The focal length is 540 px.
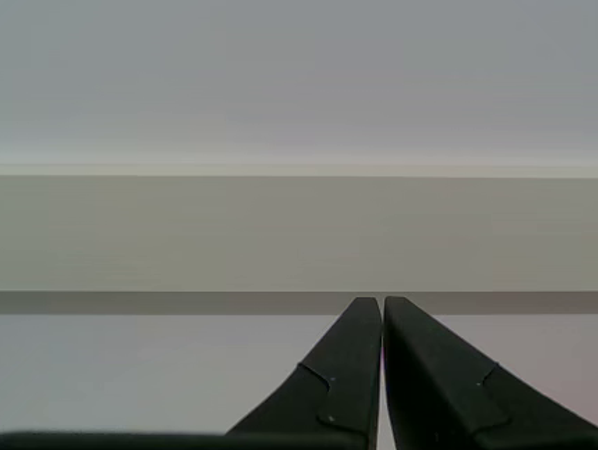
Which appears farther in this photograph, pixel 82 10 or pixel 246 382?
pixel 246 382

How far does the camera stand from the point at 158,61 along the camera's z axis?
19.33 inches

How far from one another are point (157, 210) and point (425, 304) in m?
0.288

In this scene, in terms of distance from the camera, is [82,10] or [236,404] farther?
[236,404]

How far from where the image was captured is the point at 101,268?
53.8 cm

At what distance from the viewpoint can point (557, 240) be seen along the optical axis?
1.668ft

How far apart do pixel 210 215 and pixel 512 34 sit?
320 mm

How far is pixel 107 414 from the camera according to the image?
24.32 inches

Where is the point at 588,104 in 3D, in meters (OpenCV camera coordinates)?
(0.271, -0.112, 0.489)

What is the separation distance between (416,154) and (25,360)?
0.467 meters

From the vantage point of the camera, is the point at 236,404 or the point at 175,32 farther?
the point at 236,404

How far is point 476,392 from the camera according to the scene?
0.065 meters

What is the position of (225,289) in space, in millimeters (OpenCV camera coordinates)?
(-72, 64, 539)

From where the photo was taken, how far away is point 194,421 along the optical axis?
2.032 ft

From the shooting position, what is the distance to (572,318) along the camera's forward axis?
0.566m

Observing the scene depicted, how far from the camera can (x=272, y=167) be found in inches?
20.28

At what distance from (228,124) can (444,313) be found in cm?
29.5

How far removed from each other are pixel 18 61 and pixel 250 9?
21.4 centimetres

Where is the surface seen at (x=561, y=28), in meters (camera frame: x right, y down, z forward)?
(0.234, -0.175, 0.468)

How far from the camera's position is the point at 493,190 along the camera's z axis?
49.6cm

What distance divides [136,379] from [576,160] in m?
0.511
